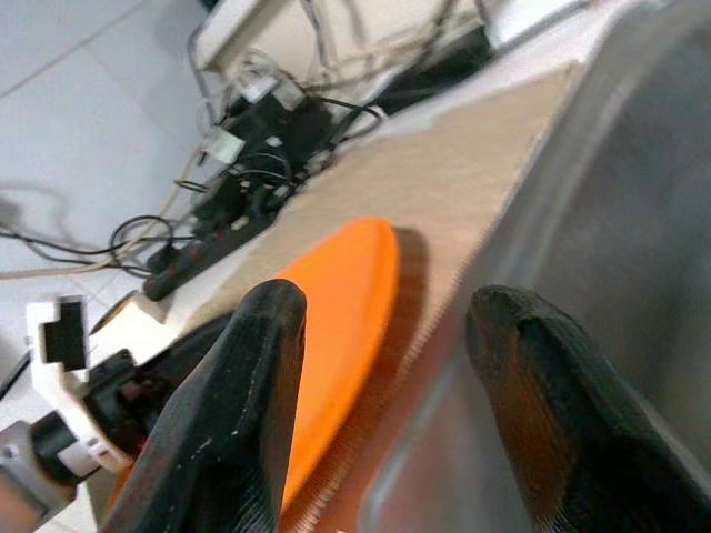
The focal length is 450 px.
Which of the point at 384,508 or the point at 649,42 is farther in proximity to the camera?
the point at 649,42

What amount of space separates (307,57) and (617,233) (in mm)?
555

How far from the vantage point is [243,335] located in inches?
2.92

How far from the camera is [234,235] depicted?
58.6 centimetres

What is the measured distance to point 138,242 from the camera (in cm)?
74.7

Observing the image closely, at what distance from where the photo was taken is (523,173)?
0.27m

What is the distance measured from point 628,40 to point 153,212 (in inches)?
28.47

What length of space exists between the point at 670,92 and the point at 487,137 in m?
0.12

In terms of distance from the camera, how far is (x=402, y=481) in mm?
165

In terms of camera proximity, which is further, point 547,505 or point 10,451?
point 10,451

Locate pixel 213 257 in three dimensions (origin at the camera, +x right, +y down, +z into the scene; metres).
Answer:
(-0.195, -0.001, 0.610)

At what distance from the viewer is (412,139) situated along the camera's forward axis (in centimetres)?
44.4

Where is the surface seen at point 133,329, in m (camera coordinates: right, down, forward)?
(-0.279, 0.090, 0.554)

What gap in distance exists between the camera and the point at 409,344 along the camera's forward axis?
0.710ft

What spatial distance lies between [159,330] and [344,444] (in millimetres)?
443

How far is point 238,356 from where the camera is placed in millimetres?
69

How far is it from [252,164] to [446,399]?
1.687 feet

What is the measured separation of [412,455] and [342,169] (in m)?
0.41

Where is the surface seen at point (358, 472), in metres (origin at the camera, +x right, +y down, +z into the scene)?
(0.001, 0.087, 0.177)

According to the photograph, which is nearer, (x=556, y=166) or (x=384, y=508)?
(x=384, y=508)

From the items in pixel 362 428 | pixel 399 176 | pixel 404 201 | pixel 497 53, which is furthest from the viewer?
pixel 497 53

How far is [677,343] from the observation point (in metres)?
0.28

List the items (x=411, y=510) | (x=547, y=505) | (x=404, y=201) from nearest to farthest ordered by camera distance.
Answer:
(x=547, y=505) < (x=411, y=510) < (x=404, y=201)
